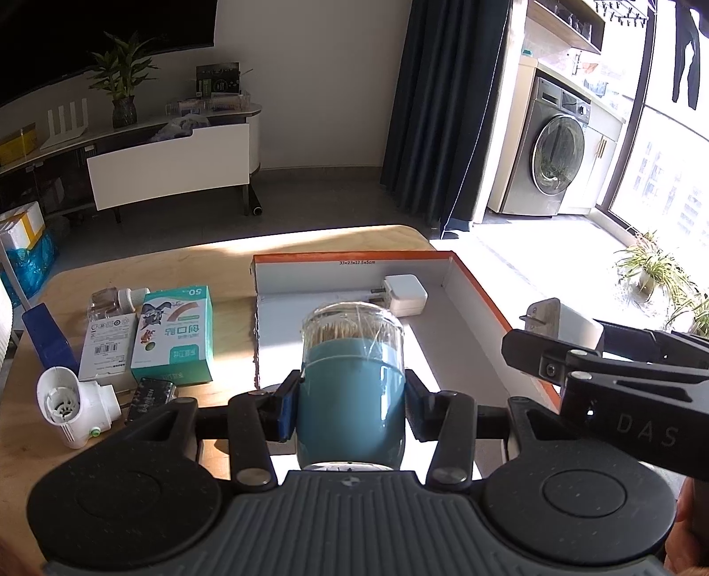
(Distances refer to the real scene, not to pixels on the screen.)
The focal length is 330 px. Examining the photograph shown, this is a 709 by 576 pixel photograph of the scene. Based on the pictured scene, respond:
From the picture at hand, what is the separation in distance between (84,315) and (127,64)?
1.007 meters

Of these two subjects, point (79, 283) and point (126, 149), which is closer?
point (79, 283)

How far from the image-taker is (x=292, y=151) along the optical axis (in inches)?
51.07

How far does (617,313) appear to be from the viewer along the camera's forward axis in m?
1.108

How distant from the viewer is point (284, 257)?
28.7 cm

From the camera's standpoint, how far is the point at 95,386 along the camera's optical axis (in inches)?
6.66

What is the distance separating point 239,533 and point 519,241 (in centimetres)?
165.6

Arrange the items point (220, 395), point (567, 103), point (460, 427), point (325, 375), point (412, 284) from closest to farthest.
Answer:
1. point (460, 427)
2. point (325, 375)
3. point (220, 395)
4. point (412, 284)
5. point (567, 103)

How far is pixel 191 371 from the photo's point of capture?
0.684ft

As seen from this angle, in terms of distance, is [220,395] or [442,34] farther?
[442,34]

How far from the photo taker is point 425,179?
115.7 centimetres

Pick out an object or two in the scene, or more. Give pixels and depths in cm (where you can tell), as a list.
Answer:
- blue toothpick jar [352,386]: 10.9 cm
- small clear bottle [111,299]
- green plaster box [176,334]: 21.7 cm
- white carton [106,343]: 20.5 cm
- dark small pack [153,396]: 18.8 cm
- wooden table [132,270]: 30.9 cm

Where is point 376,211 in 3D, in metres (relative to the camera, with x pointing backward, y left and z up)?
(-1.262, -0.083, 0.362)

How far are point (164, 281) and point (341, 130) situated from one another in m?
1.244

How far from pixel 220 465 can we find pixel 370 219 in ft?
3.608

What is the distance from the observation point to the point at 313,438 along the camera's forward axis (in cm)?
10.4

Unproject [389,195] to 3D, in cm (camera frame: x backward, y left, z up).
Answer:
(-139.1, -14.8, 47.2)

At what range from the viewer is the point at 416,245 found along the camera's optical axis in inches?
16.29
